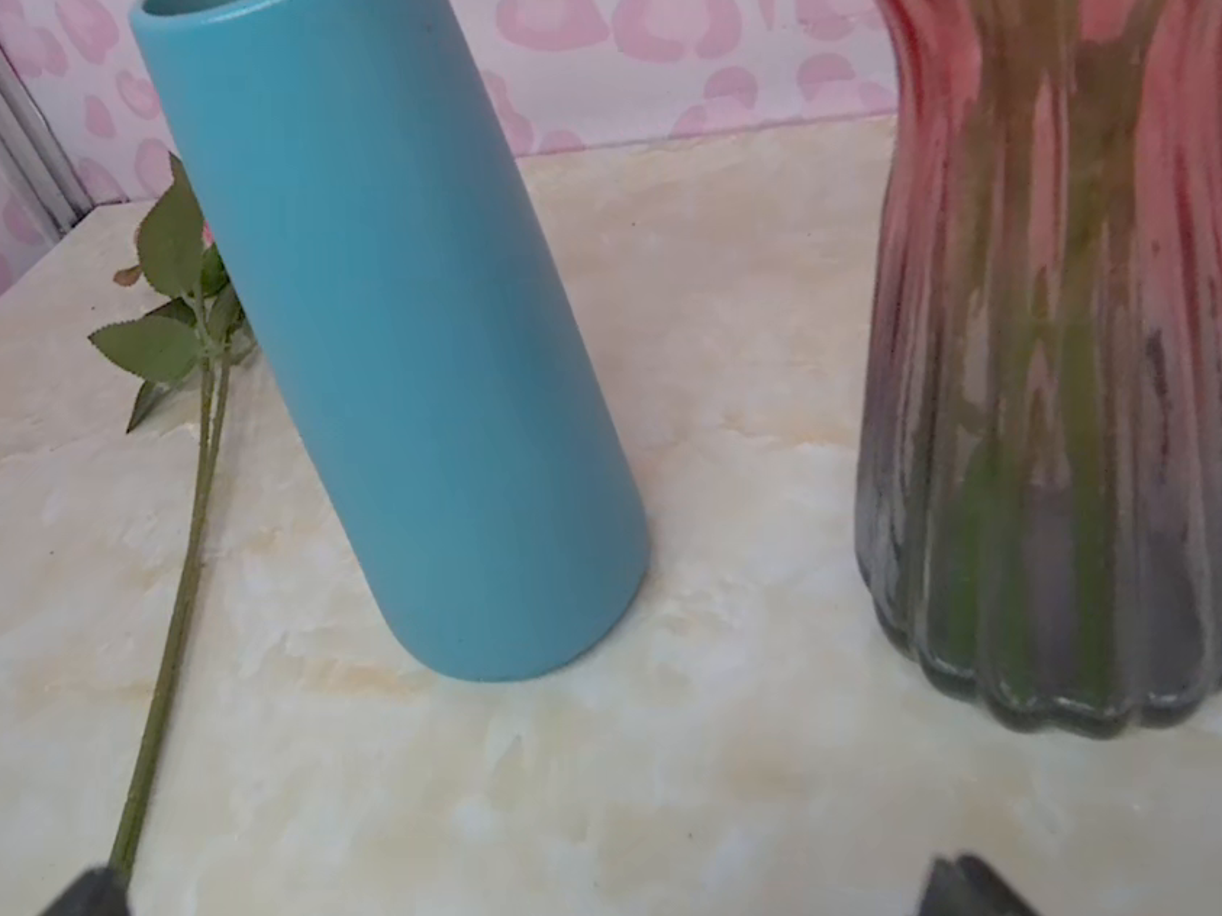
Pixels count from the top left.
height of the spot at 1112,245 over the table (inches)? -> about 5.5 inches
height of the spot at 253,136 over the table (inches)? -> about 7.5 inches
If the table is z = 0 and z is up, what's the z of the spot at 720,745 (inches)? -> about 0.0 inches
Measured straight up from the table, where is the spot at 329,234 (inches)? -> about 6.5 inches
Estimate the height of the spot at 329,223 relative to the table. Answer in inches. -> about 6.6 inches
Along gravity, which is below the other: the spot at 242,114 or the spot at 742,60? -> the spot at 742,60
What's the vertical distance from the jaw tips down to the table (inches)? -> about 6.7 inches
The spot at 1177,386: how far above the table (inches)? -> about 4.2 inches
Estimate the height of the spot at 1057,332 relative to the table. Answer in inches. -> about 4.7 inches
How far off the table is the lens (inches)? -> about 10.4 inches
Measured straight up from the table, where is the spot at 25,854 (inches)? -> about 0.0 inches
